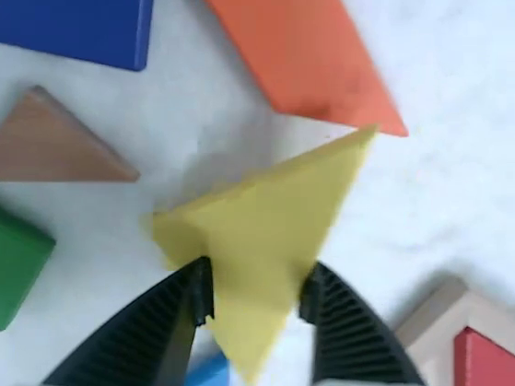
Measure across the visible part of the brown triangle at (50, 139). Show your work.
Actual span ≈ 2.0 cm
Edges: (50, 94), (50, 181)
Span in the image = 181 - 94 = 87 px
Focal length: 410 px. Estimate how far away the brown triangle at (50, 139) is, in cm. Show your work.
Depth = focal length * actual span / span in the image = 410 * 2.0 / 87 = 9.4 cm
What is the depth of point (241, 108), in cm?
9.0
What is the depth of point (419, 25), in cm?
7.9
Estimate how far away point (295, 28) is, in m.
0.080
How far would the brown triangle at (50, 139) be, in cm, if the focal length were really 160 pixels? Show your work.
Depth = focal length * actual span / span in the image = 160 * 2.0 / 87 = 3.7 cm
